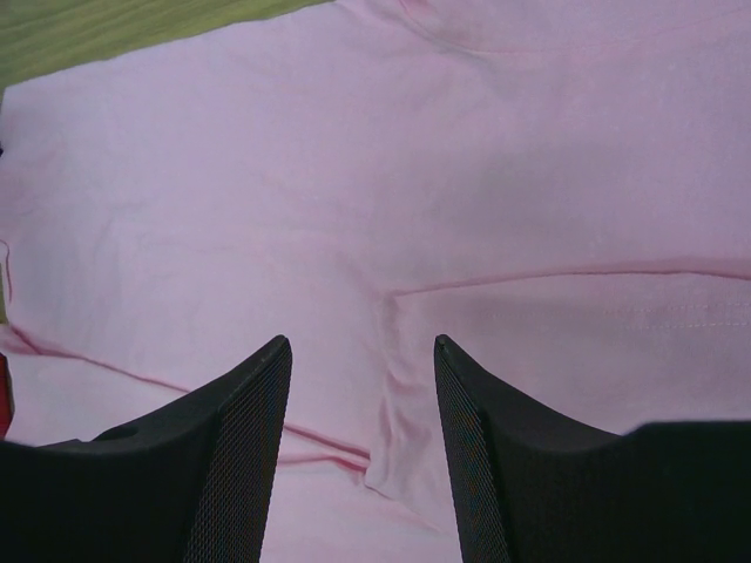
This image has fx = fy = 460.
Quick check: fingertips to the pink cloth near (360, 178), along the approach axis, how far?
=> 10.8 cm.
